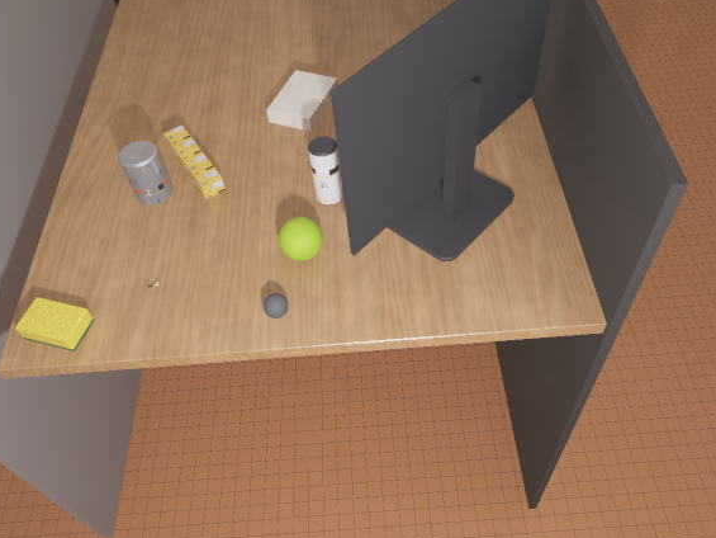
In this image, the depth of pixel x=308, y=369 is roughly 6.9 ft.
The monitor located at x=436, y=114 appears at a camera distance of 3.3 ft.
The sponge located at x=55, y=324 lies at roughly 3.6 ft from the camera.
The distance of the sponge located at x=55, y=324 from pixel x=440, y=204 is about 2.3 ft.
